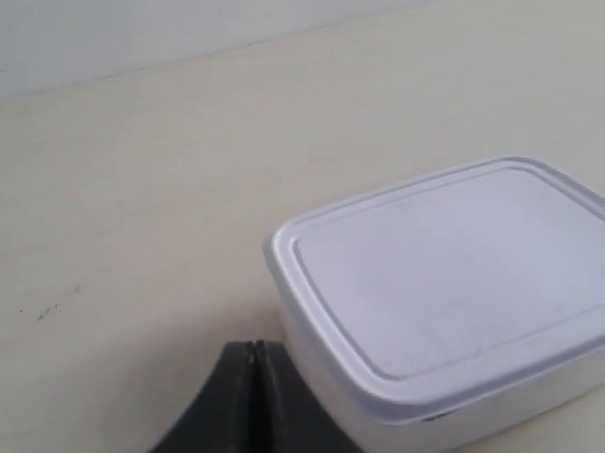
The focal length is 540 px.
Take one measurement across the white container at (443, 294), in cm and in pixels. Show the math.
Physical span ≈ 14.4 cm
Edge pixels: (416, 179), (495, 431)
Apparent span = √((495 - 416)² + (431 - 179)²) = 264 px
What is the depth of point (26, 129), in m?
0.557
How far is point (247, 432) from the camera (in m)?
0.084
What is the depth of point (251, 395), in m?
0.093
